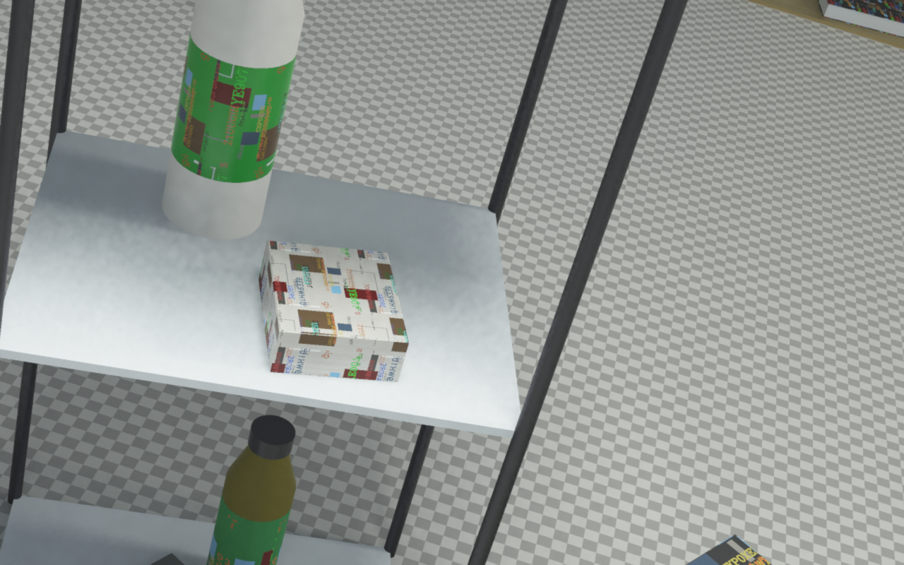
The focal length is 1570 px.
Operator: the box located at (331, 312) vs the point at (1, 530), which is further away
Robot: The point at (1, 530).
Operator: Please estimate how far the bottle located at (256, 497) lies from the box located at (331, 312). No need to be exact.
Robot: 25 cm.
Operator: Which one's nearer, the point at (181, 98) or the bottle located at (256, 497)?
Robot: The point at (181, 98).
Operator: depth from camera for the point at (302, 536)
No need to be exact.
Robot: 118 cm.
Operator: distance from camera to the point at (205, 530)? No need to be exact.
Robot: 117 cm.
